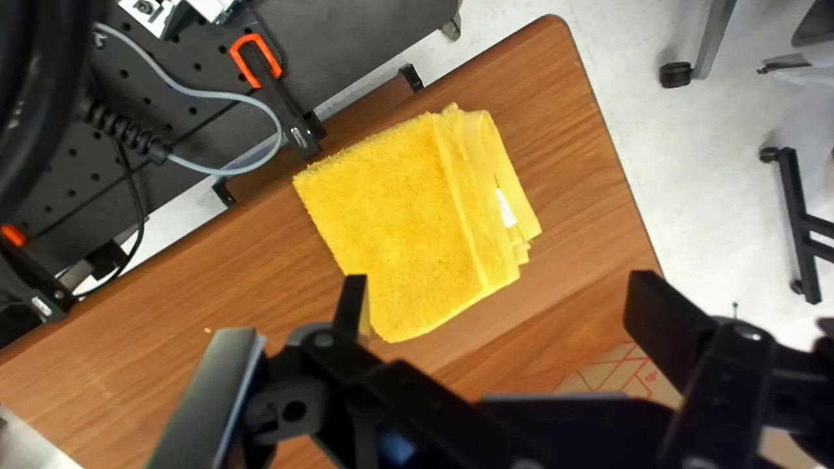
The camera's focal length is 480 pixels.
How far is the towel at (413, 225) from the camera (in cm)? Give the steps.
Real size: about 17.5 cm
Edges: (338, 265), (515, 172)
Size in pixels = sqrt((515 - 338)^2 + (265 - 172)^2) = 200 px
Depth = focal length * real size / size in pixels = 480 * 17.5 / 200 = 42.0 cm
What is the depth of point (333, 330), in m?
0.119
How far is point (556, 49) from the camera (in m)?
0.396
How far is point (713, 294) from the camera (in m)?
1.463
